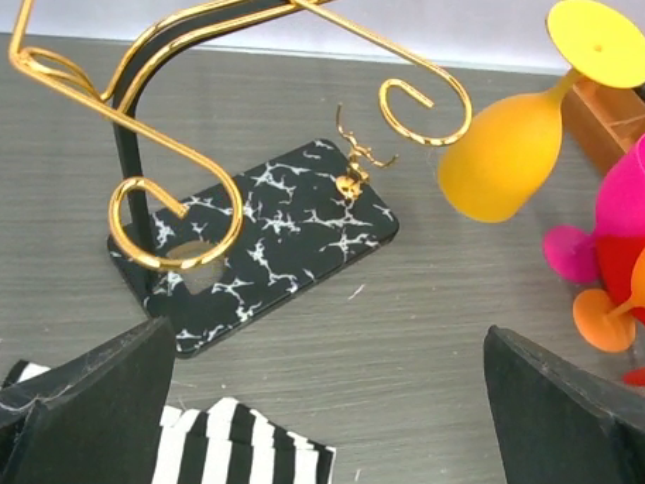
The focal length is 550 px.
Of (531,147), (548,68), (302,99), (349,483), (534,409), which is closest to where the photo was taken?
(534,409)

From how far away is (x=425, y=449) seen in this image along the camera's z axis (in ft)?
1.58

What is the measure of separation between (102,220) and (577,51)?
429 millimetres

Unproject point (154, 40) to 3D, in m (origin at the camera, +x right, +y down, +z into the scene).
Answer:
(-0.088, -0.106, 0.298)

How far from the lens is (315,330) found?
52.0cm

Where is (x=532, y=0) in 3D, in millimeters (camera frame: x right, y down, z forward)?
(266, -305, 703)

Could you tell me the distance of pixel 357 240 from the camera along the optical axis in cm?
55.9

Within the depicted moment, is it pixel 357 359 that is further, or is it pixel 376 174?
pixel 376 174

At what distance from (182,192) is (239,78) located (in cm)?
17.7

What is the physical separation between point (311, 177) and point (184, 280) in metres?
0.17

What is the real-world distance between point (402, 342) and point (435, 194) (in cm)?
18.9

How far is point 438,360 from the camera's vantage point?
52.7cm

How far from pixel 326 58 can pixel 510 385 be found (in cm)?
64.5

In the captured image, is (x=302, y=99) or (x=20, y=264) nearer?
(x=20, y=264)

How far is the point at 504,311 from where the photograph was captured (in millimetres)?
570

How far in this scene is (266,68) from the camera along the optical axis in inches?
26.78

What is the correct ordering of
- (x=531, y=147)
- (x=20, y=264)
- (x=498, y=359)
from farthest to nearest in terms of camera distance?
(x=20, y=264) > (x=531, y=147) > (x=498, y=359)

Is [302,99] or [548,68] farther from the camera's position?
[548,68]

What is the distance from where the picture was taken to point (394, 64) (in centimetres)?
72.8

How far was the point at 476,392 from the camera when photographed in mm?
517

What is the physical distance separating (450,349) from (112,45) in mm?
513

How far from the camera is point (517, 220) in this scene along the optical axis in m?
0.63

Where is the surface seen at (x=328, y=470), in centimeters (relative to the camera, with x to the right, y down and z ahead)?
(0.5, 18.7, 44.2)
